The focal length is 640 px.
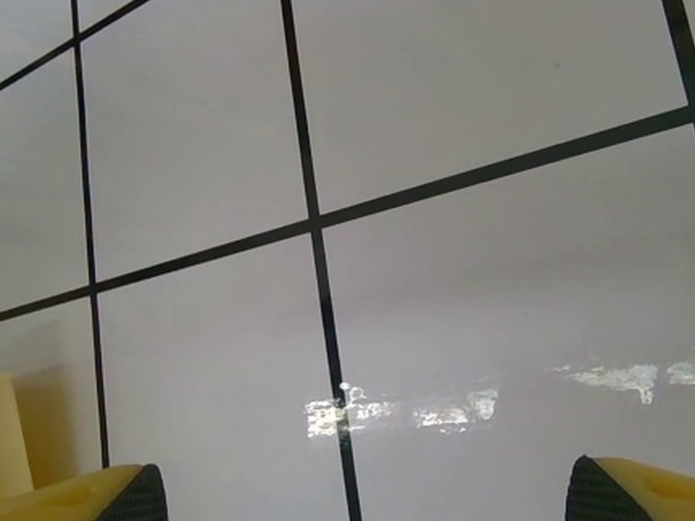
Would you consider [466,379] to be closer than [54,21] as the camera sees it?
Yes

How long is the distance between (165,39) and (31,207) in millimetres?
92

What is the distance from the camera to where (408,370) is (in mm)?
164

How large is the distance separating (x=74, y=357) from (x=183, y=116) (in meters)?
0.097

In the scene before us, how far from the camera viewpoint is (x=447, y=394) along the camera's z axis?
158mm

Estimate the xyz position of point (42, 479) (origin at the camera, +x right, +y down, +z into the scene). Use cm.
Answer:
(-11.5, 8.3, 23.9)

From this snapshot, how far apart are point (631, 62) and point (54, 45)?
0.221 meters

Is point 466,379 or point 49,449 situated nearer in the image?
point 466,379

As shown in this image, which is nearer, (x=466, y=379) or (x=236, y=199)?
(x=466, y=379)

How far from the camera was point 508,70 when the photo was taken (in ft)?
0.511

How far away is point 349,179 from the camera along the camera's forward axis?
0.178m

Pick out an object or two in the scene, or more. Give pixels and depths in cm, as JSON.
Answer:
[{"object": "bare table", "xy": [482, 271], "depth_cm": 15.5}]

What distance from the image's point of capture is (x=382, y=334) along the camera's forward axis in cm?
16.8

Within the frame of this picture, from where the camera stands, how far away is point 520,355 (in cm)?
14.9

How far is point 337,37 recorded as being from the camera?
0.603 feet

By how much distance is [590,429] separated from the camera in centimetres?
13.9

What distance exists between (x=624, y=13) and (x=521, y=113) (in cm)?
3.1

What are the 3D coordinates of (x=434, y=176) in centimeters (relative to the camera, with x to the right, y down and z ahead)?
(2.2, -2.2, 16.4)
